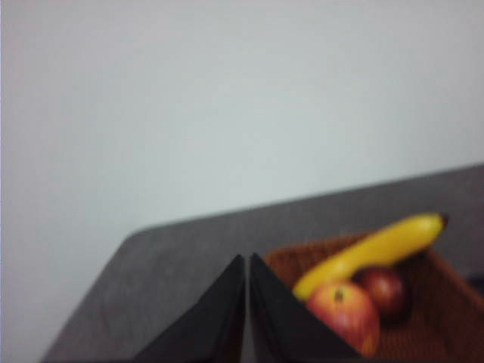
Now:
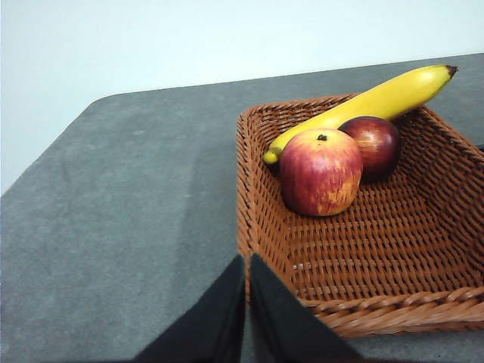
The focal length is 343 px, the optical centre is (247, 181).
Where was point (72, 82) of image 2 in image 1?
[109, 221]
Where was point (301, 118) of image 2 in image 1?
[317, 258]
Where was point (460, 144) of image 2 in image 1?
[465, 294]
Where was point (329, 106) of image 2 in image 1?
[341, 247]
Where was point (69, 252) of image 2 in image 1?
out of view
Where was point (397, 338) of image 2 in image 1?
out of view
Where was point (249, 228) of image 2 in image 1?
out of view
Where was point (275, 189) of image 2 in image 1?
hidden
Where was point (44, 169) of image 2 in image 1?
[86, 318]
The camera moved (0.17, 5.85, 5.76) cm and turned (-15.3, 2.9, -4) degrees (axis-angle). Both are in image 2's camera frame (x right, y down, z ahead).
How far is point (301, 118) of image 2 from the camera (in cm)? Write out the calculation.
In image 1: (317, 258)
Lens distortion: small
With the camera's turn undone = (317, 258) rotated by (15.3, -2.9, 4) degrees = (295, 169)
Shift in y = 169 - 118 = 51 px
Pixels from centre = 169 - 181 = -12 px
Depth = (focal length × move down - pixels from centre × move ahead) / shift = (343 × 5.85 - (-12) × 5.76) / 51 = (2006.55 - (-69.12)) / 51 = 2075.67 / 51 = 40.7 cm
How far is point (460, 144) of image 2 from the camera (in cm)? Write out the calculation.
In image 1: (465, 294)
Lens distortion: small
With the camera's turn undone = (465, 294) rotated by (15.3, -2.9, 4) degrees = (426, 210)
Shift in y = 210 - 144 = 66 px
Pixels from centre = 210 - 181 = 29 px
Depth = (focal length × move down - pixels from centre × move ahead) / shift = (343 × 5.85 - 29 × 5.76) / 66 = (2006.55 - 167.04) / 66 = 1839.51 / 66 = 27.9 cm
